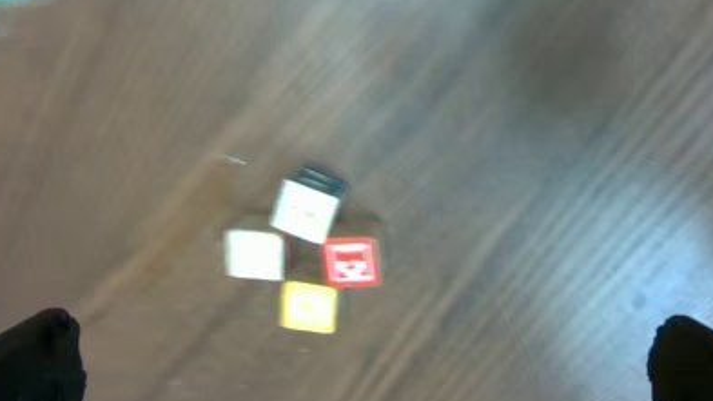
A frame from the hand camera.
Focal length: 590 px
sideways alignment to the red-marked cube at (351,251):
0.017m left
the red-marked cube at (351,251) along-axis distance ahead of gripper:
0.199m
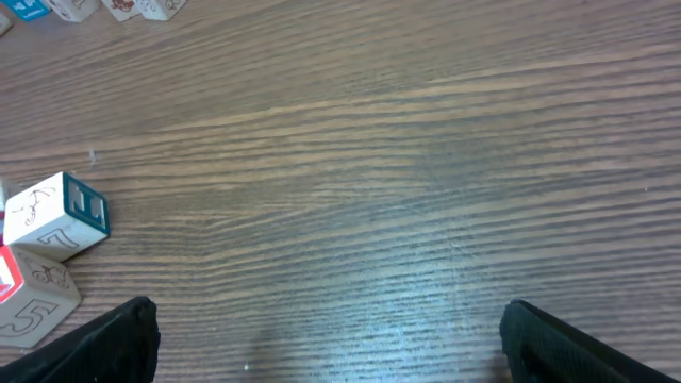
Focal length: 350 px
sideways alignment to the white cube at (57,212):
0.133m left
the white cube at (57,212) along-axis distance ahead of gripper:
0.070m
